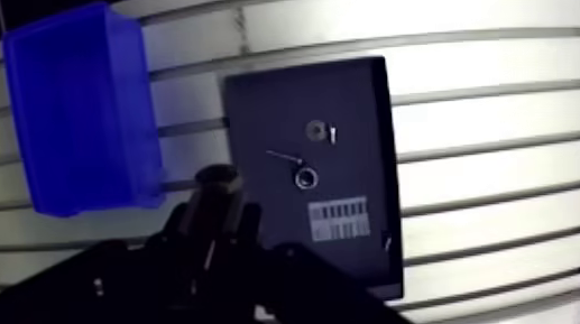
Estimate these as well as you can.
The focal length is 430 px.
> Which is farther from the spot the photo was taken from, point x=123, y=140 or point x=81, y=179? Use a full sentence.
For point x=123, y=140 versus point x=81, y=179, the deeper object is point x=81, y=179.
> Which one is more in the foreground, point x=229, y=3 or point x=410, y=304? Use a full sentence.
Between point x=229, y=3 and point x=410, y=304, the one closer to the camera is point x=229, y=3.
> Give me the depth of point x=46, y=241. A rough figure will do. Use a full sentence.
The range from the camera to point x=46, y=241 is 16 in.
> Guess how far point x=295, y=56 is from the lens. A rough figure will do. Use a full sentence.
Measured from the camera, point x=295, y=56 is 14 in away.
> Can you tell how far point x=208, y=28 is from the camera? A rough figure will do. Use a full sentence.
From the lens, point x=208, y=28 is about 14 in away.
